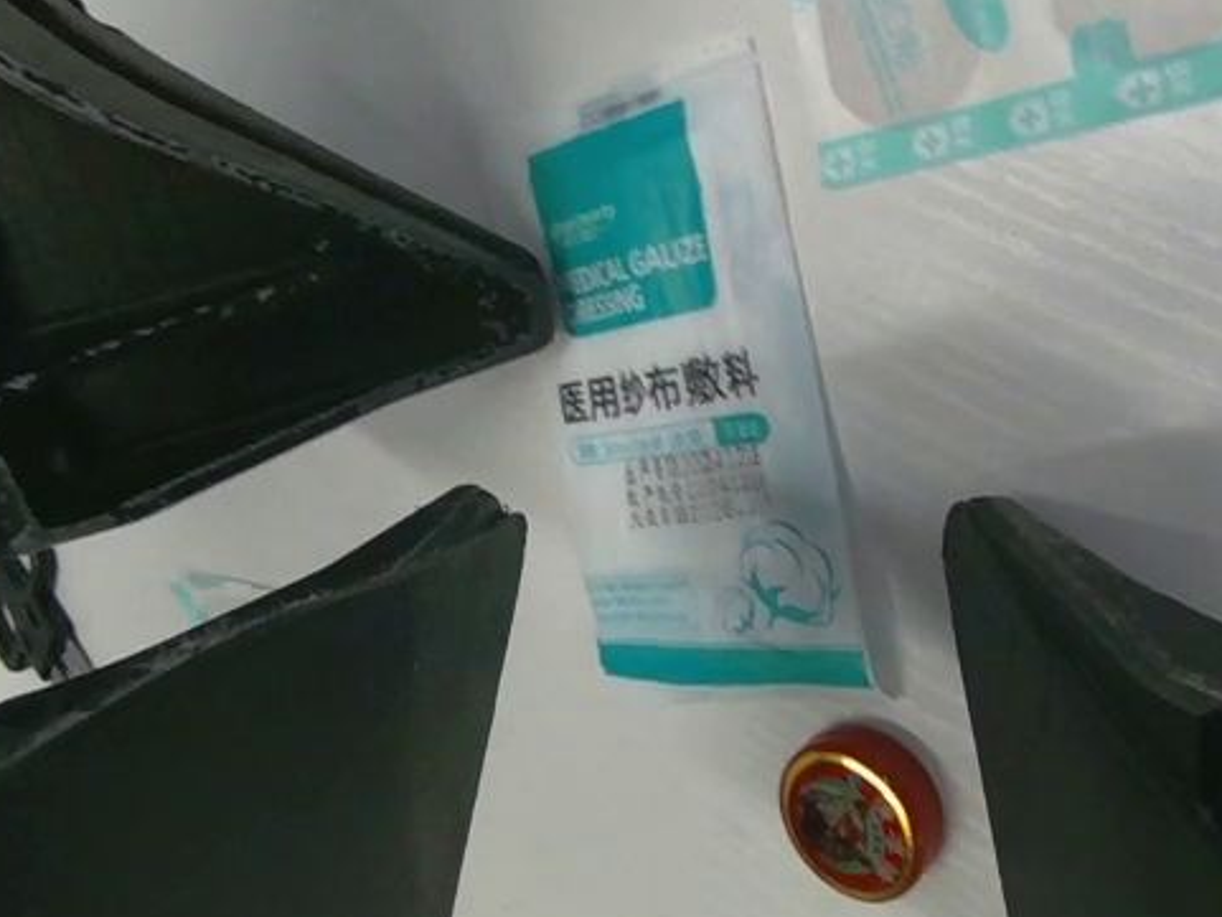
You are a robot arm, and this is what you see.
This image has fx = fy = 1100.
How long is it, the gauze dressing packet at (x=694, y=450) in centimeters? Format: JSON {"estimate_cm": 9.8}
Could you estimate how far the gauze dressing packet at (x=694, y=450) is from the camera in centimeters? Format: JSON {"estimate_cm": 17.8}
